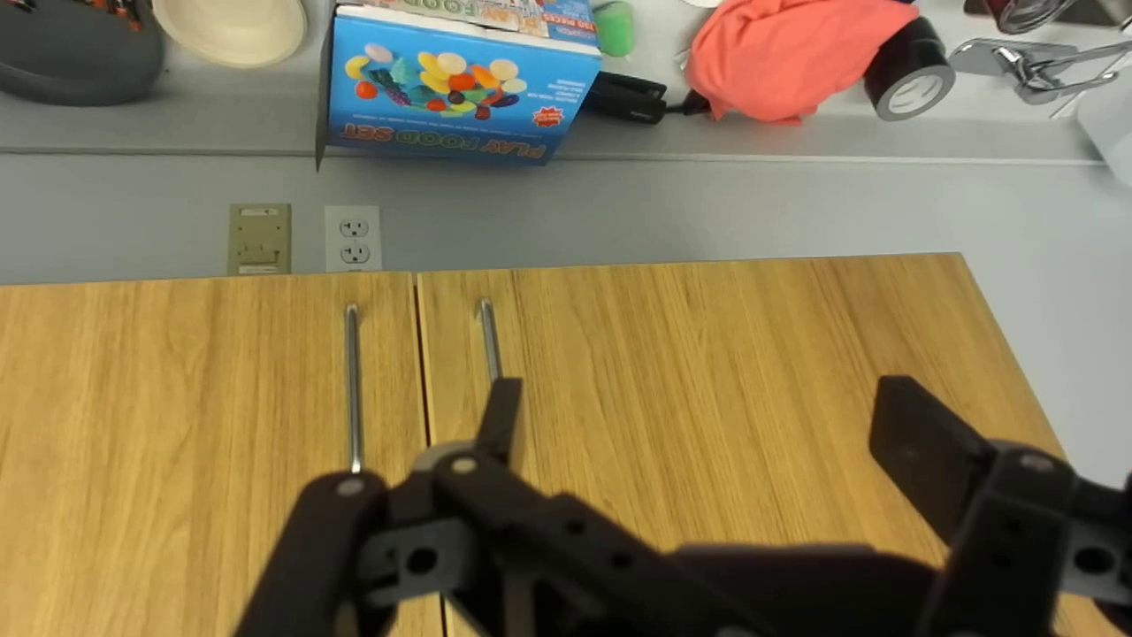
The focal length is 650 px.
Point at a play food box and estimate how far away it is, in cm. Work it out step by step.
Position in the image: (457, 76)
Endpoints: (323, 82), (592, 82)
Span in pixels = 592 - 323 = 269 px
True span: about 28.8 cm
Distance from the camera = focal length * true span / span in pixels = 650 * 28.8 / 269 = 69.6 cm
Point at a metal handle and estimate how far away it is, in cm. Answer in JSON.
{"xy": [351, 308], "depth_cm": 40.0}
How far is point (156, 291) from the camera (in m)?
0.377
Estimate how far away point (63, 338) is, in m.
0.355
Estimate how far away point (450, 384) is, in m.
0.392
